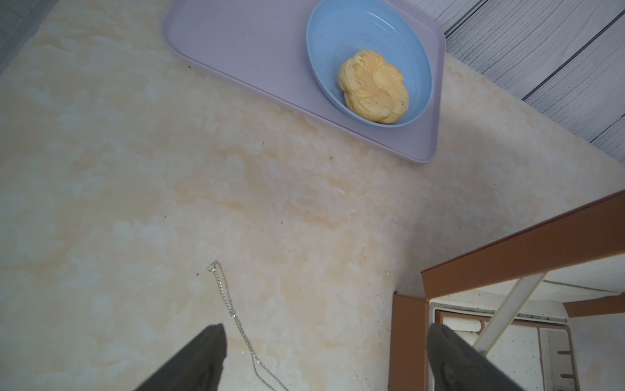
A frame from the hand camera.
Edge to edge, the yellow bun spans 100 mm.
